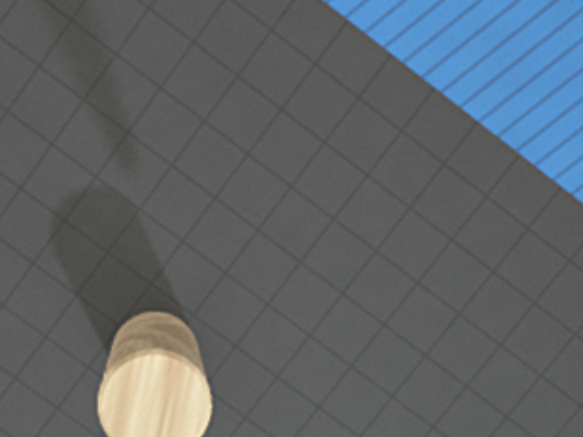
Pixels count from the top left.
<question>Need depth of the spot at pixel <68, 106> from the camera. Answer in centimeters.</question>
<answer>roughly 22.0cm</answer>
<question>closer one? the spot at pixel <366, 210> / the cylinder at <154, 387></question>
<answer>the cylinder at <154, 387></answer>
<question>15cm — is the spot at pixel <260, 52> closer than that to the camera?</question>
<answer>no</answer>
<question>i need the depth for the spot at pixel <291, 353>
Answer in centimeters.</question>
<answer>roughly 24.3cm</answer>
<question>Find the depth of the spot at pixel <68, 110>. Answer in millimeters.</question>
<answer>roughly 220mm</answer>
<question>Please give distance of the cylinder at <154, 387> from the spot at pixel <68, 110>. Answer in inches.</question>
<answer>roughly 4.3in</answer>
